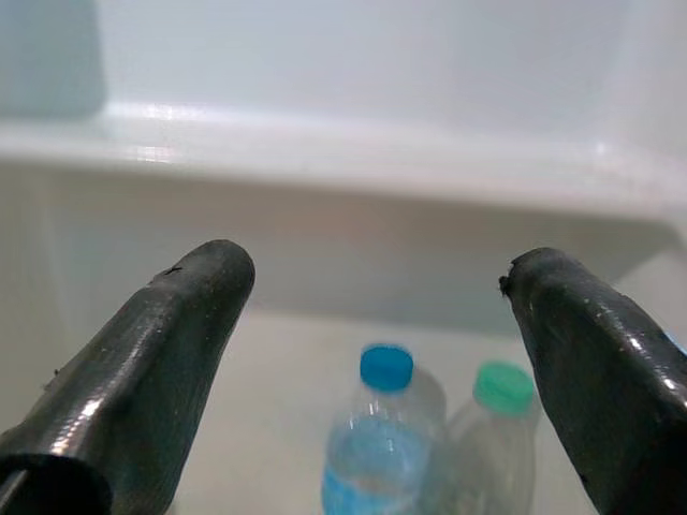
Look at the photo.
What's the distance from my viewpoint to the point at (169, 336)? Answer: Roughly 6.5 cm
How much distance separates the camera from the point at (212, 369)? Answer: Roughly 8.3 cm
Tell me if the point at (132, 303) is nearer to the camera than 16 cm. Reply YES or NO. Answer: YES
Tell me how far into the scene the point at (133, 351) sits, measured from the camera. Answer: Roughly 6.3 cm
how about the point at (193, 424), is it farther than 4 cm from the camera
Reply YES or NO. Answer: YES
